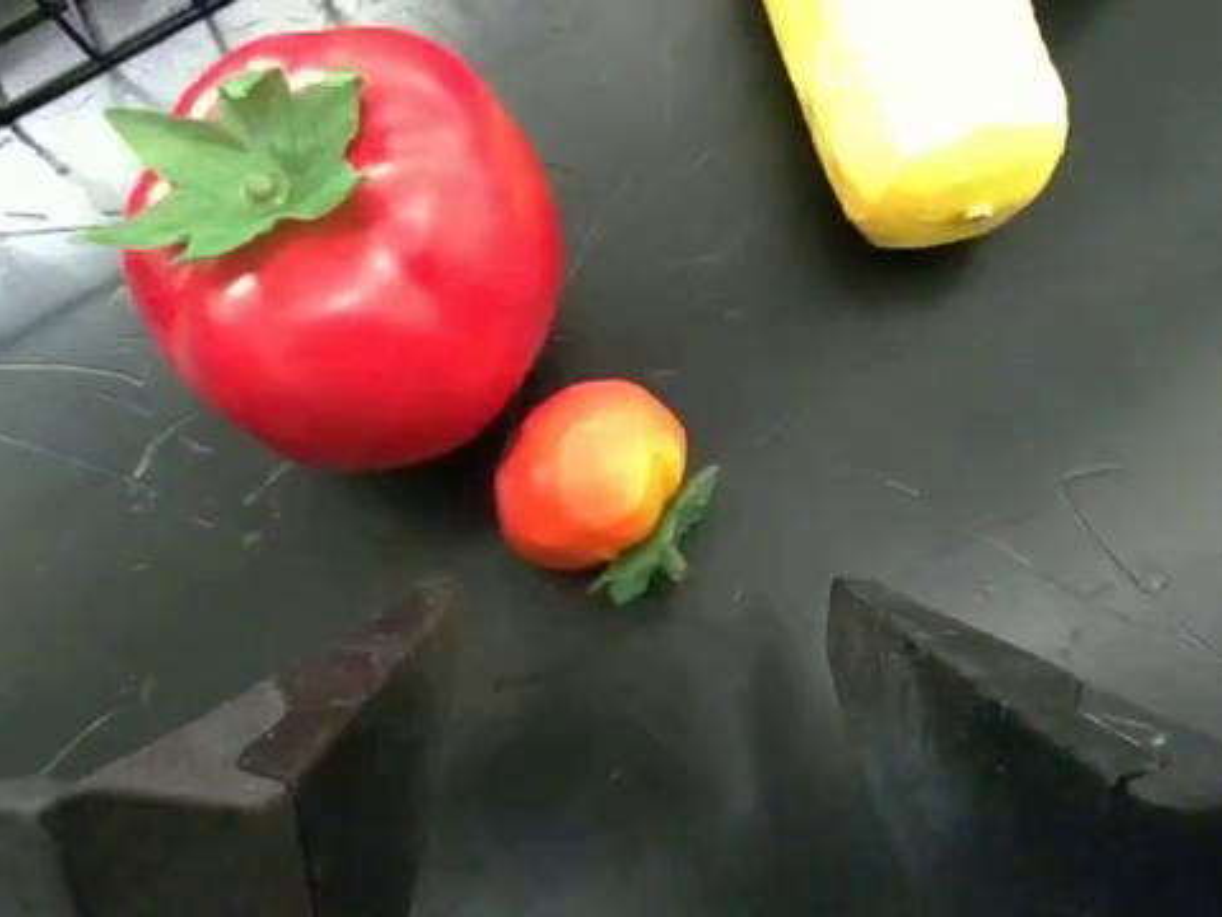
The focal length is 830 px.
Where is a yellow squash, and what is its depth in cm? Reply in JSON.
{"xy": [925, 75], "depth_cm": 13.2}
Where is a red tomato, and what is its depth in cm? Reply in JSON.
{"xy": [352, 332], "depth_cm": 10.8}
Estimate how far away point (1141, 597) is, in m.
0.139
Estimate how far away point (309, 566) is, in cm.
15.8
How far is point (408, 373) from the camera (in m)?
0.114
